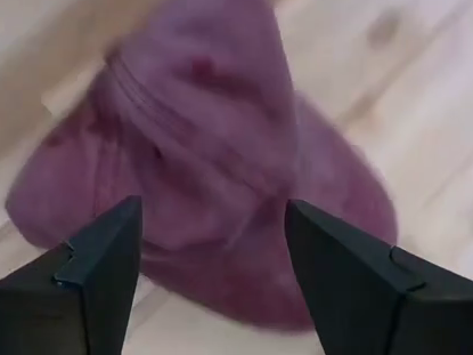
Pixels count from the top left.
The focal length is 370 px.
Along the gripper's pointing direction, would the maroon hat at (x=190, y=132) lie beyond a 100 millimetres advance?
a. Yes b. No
b.
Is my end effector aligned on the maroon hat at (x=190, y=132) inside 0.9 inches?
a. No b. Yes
b.
